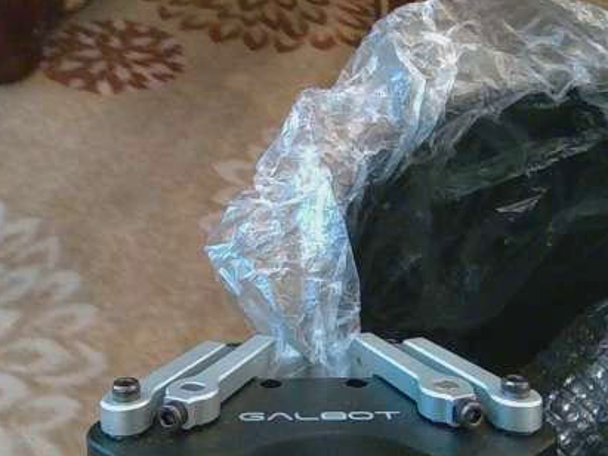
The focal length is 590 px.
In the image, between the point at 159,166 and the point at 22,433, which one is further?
the point at 159,166

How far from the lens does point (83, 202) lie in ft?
2.172

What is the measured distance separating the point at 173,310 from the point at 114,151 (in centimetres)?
25.8

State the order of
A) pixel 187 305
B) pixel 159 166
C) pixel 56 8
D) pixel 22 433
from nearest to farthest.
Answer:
pixel 22 433 → pixel 187 305 → pixel 159 166 → pixel 56 8

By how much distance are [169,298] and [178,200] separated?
142 millimetres

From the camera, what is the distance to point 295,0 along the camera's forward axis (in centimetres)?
108.7

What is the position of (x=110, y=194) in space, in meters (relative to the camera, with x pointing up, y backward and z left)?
(0.039, -0.677, 0.228)

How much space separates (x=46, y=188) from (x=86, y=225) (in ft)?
0.260

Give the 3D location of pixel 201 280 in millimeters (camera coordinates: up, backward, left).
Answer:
(-55, -611, 106)

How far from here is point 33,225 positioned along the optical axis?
629mm

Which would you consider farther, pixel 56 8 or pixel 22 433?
pixel 56 8

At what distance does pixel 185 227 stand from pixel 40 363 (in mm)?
212

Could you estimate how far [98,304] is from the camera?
573 mm

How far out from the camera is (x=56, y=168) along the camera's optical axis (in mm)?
694

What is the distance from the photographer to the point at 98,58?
0.869m

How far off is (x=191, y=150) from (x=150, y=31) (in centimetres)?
31.2

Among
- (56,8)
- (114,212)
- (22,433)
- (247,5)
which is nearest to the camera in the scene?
(22,433)

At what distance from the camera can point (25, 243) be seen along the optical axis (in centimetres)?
61.0

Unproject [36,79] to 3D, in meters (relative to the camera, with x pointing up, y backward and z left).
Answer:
(0.214, -0.812, 0.387)

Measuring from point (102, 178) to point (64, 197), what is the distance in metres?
0.052

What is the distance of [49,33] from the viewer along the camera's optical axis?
89.9 cm

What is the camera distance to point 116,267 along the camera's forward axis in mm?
606

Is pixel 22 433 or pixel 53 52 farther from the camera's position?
pixel 53 52
